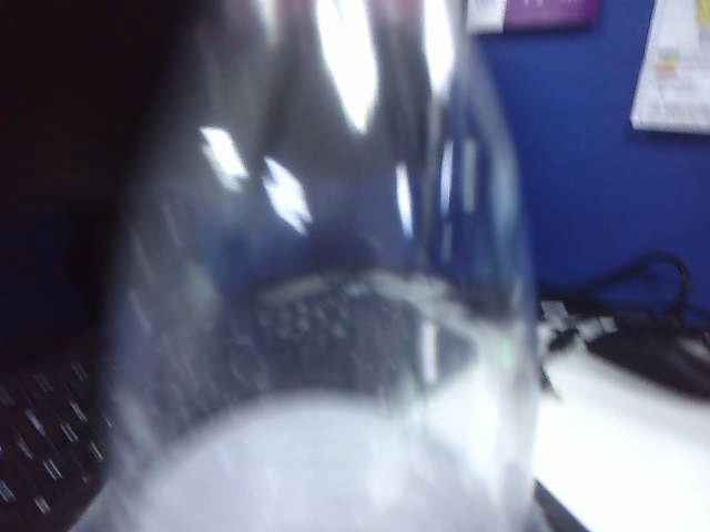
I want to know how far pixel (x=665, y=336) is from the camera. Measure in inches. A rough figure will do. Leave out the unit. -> 16
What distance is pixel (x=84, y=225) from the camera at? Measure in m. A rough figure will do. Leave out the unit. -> 0.33
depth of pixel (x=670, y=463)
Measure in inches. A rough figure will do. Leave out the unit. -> 12
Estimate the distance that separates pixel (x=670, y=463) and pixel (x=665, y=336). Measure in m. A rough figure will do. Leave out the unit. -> 0.13
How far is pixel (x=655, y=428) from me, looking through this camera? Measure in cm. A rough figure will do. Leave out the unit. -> 34
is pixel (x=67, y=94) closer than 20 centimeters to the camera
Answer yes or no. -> No.
